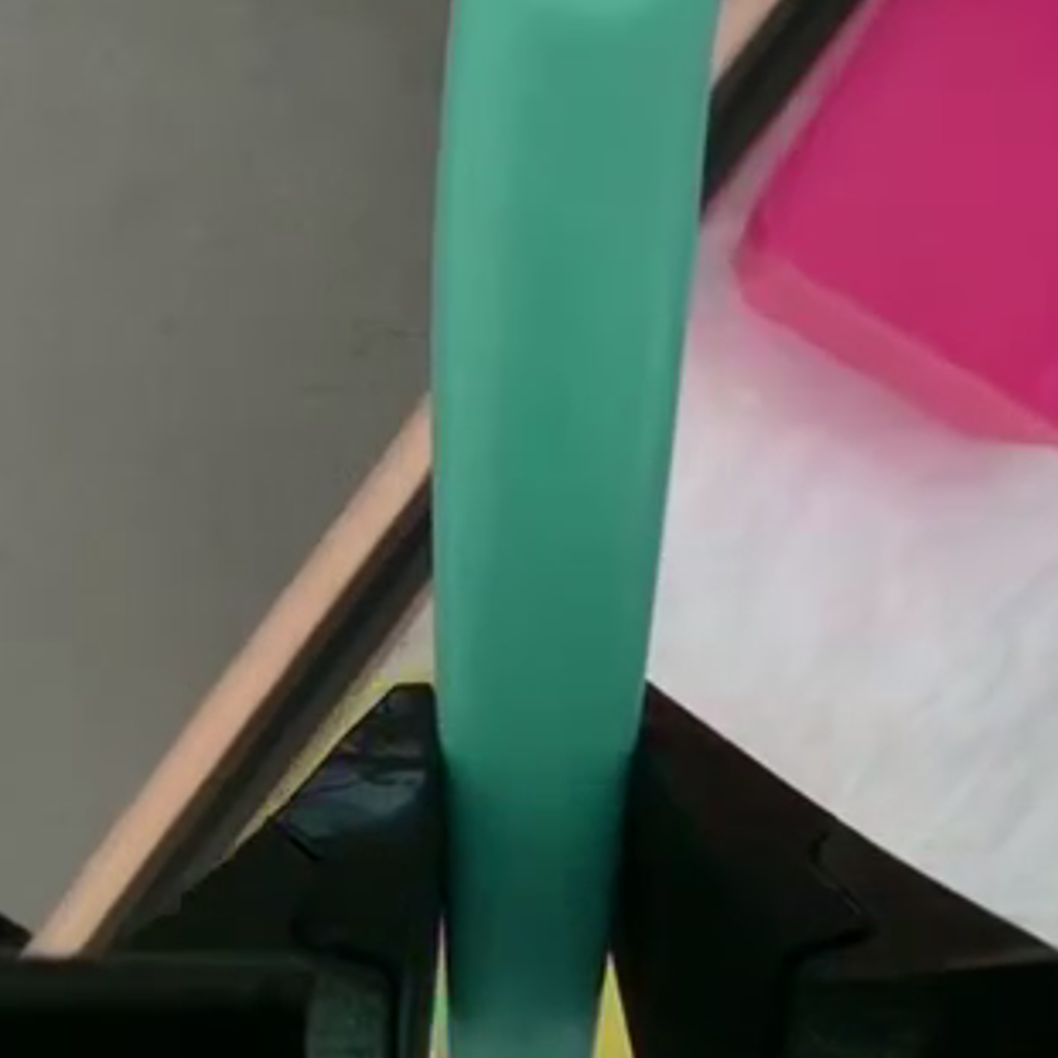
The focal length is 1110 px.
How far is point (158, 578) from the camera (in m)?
1.22
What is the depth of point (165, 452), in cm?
121.4
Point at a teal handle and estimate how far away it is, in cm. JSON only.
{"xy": [585, 5], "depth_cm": 6.8}
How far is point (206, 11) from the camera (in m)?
1.21
